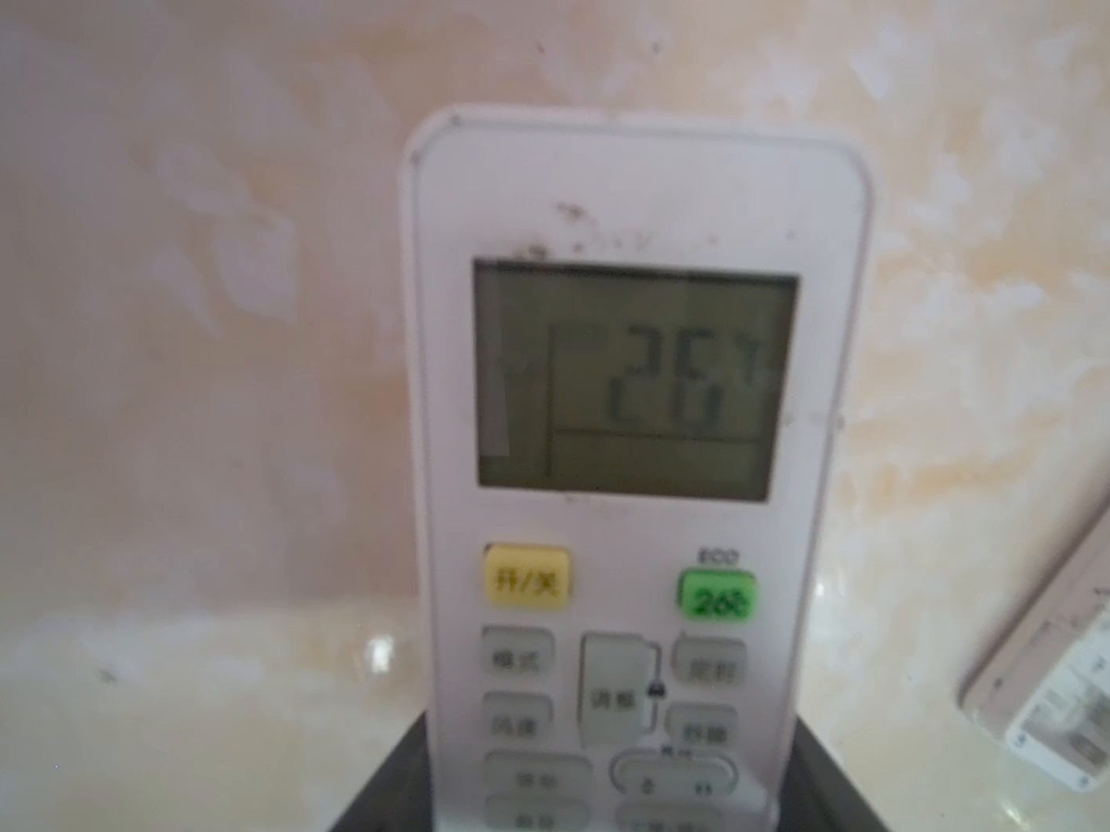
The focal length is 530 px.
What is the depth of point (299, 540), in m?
0.11
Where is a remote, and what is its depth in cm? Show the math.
Location: (635, 470)
Edges: (417, 507), (822, 507)
Size in the image = 822 − 417 = 405 px
True size ≈ 5.2 cm
Distance = focal length × true size / size in the image = 530 × 5.2 / 405 = 6.8 cm
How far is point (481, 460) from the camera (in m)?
0.07
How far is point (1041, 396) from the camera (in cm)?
14.0
